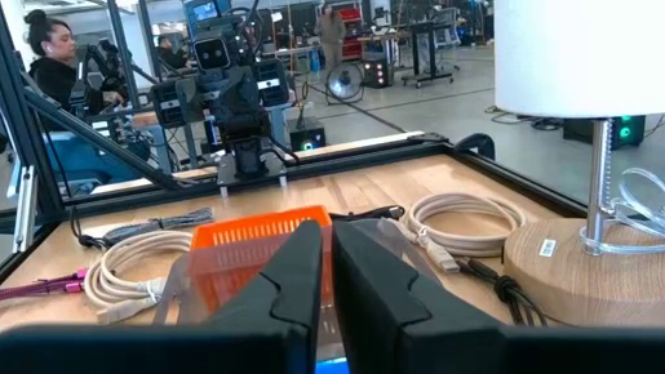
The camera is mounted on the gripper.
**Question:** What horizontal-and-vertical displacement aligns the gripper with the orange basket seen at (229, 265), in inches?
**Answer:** I'd say 2.5 inches left and 6.2 inches down.

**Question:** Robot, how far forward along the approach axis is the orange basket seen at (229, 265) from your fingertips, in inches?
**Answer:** Around 8.8 inches forward.

